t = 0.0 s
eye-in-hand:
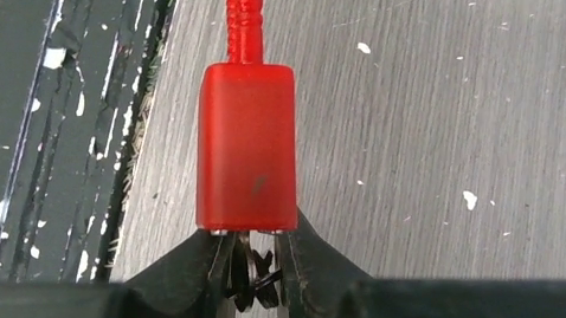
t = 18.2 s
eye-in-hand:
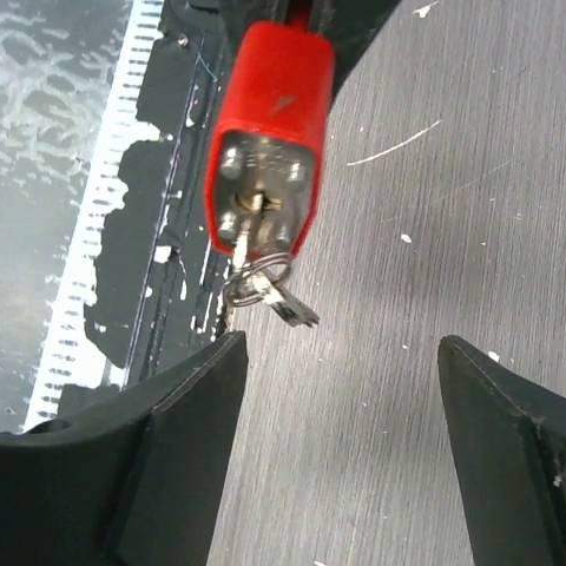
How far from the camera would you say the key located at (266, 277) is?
About 8.5 cm
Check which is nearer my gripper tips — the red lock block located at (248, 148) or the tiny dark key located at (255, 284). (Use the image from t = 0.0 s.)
The tiny dark key
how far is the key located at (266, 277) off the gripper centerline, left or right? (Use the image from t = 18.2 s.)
Left 1.3 cm
